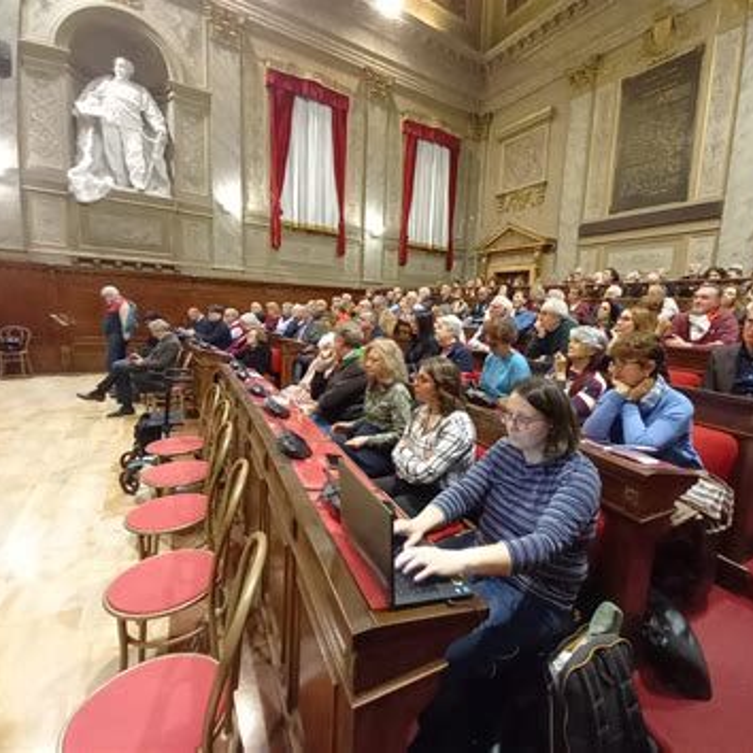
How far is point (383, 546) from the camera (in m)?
0.88
